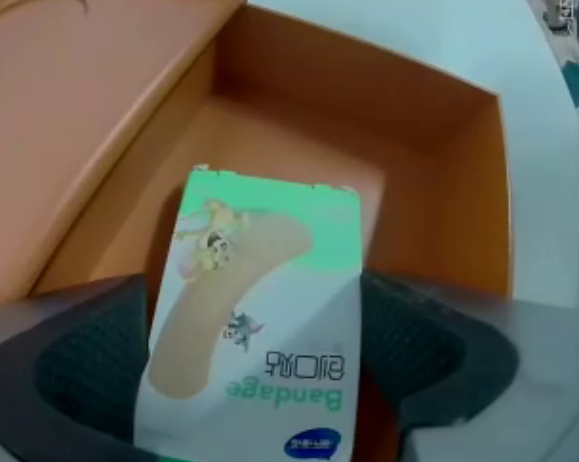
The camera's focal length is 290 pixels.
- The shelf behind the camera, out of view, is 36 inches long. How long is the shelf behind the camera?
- 36 inches
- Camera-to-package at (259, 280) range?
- 3.8 inches
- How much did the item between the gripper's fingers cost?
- Can't tell from the photo.
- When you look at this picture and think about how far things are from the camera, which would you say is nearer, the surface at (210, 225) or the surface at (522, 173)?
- the surface at (210, 225)
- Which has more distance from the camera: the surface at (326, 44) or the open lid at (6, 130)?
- the surface at (326, 44)
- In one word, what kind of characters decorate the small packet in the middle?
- Cartoon
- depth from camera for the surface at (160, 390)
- 3.4 inches
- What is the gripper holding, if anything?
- It has a small green and white bandage box between its dark fingers.
